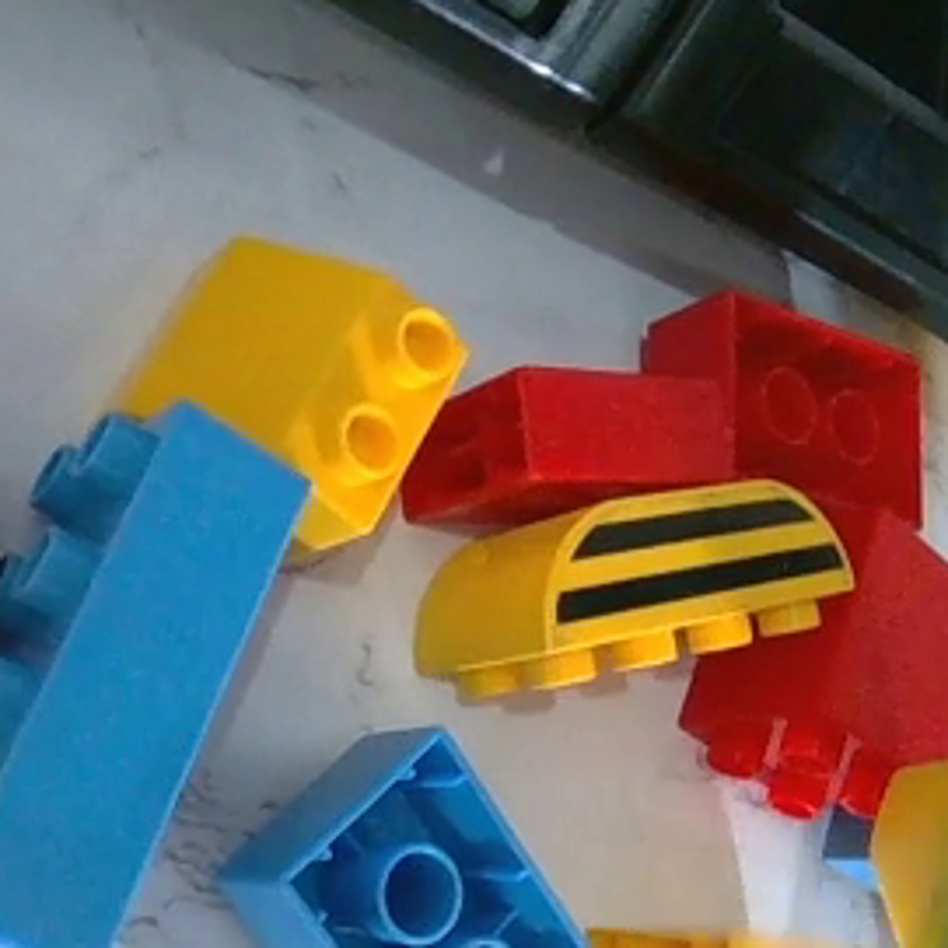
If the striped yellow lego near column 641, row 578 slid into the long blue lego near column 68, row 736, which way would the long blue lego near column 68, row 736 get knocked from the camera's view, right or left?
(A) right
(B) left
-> B
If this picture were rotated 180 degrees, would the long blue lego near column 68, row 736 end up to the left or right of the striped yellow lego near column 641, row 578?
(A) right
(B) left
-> A
